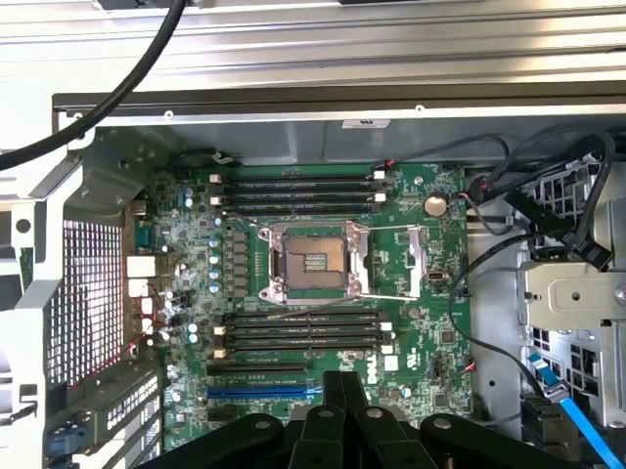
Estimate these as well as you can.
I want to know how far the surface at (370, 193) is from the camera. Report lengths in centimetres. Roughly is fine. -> 36 centimetres.
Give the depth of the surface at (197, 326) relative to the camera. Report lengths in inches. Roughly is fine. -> 14 inches.
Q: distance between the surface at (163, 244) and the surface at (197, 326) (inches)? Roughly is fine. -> 3 inches.
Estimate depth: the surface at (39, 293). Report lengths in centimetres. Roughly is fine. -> 21 centimetres.
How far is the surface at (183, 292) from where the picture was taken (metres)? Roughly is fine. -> 0.35 metres.
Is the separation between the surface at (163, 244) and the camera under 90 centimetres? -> Yes.
